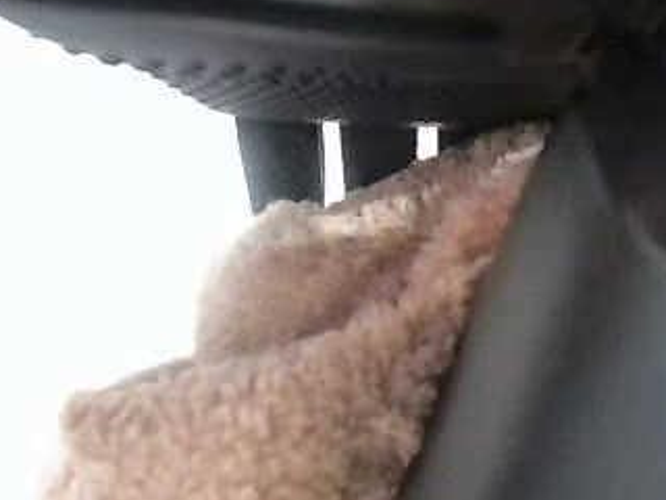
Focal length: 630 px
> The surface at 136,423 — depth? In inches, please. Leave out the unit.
2.9
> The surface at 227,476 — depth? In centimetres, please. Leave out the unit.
6.8
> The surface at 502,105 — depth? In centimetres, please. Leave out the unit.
6.8
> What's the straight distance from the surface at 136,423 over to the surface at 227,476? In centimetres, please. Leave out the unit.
1.3
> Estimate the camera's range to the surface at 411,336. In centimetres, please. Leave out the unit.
6.1
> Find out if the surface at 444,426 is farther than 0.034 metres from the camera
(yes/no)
Yes.
